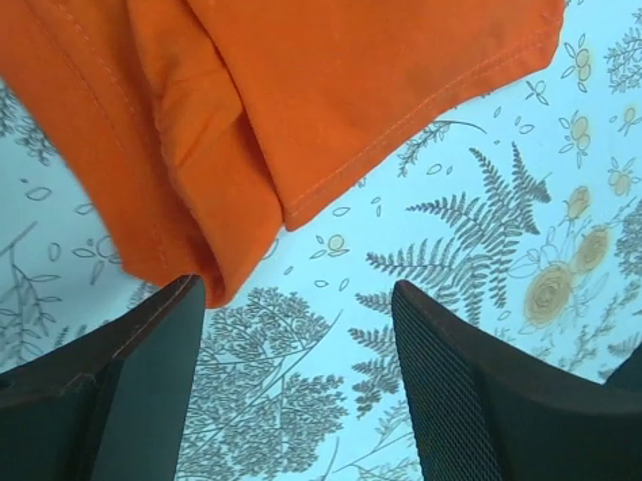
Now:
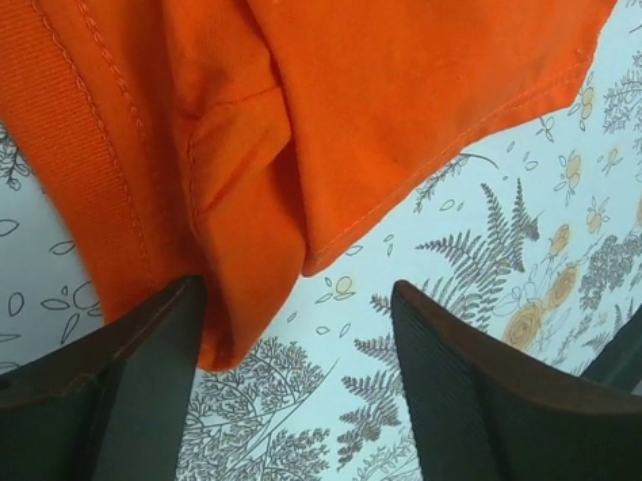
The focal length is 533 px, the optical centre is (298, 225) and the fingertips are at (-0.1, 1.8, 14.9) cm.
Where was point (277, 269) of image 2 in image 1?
[256, 221]
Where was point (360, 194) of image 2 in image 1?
[324, 155]
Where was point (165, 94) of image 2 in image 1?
[144, 84]
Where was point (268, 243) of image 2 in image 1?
[244, 197]
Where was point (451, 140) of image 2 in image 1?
[414, 106]
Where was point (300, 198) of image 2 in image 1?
[263, 158]
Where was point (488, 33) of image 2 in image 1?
[425, 8]
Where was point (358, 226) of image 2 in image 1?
[329, 184]
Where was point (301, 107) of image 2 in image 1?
[246, 81]
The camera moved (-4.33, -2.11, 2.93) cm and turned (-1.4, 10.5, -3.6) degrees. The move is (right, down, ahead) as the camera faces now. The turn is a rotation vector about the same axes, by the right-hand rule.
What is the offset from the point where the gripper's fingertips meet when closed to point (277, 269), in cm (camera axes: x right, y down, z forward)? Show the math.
Same point in image 1: (256, 221)
Lens distortion: small
With the camera's turn undone = (256, 221) rotated by (1.4, -10.5, 3.6) degrees = (156, 202)
Disparity in x = 156 - 277 = -121 px
Pixels from centre = 156 - 298 = -142 px
Depth = (focal length * move right - pixels from centre * move ahead) / disparity = (533 * (-4.33) - (-142) * 2.93) / (-121) = (-2307.89 - (-416.06)) / (-121) = -1891.83 / (-121) = 15.6 cm
Right of the camera = (x - centre x) * depth / focal length = (277 - 298) * 15.6 / 533 = -0.6 cm
Down from the camera = (y - centre y) * depth / focal length = (269 - 225) * 15.6 / 533 = 1.3 cm
Offset = (right, down, depth) - fingertips = (-0.6, 1.3, 15.6) - (-0.1, 1.8, 14.9) = (-0.5, -0.5, 0.7) cm
Between the fingers? maybe
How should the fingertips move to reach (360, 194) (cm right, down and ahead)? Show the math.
Same point in image 1: (324, 155)
Lens distortion: small
With the camera's turn undone = (324, 155) rotated by (1.4, -10.5, 3.6) degrees = (231, 140)
Disparity in x = 231 - 360 = -129 px
Pixels from centre = 231 - 298 = -67 px
Depth = (focal length * move right - pixels from centre * move ahead) / disparity = (533 * (-4.33) - (-67) * 2.93) / (-129) = (-2307.89 - (-196.31)) / (-129) = -2111.58 / (-129) = 16.4 cm
Right of the camera = (x - centre x) * depth / focal length = (360 - 298) * 16.4 / 533 = 1.9 cm
Down from the camera = (y - centre y) * depth / focal length = (194 - 225) * 16.4 / 533 = -1.0 cm
Offset = (right, down, depth) - fingertips = (1.9, -1.0, 16.4) - (-0.1, 1.8, 14.9) = (2.0, -2.8, 1.5) cm
Between the fingers? no
